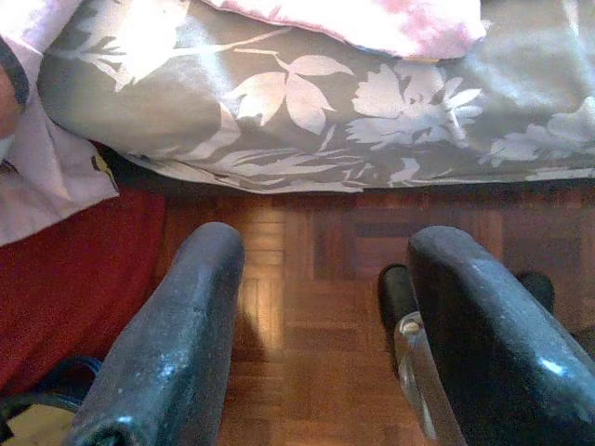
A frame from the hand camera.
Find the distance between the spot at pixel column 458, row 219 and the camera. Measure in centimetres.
It's 65.9 centimetres away.
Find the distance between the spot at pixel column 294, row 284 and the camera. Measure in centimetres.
It's 68.2 centimetres away.
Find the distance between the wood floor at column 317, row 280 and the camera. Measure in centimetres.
It's 67.9 centimetres away.
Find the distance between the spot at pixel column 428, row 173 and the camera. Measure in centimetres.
It's 41.5 centimetres away.
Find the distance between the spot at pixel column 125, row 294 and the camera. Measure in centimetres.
It's 60.2 centimetres away.
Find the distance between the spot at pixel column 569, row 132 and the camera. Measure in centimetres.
It's 29.6 centimetres away.
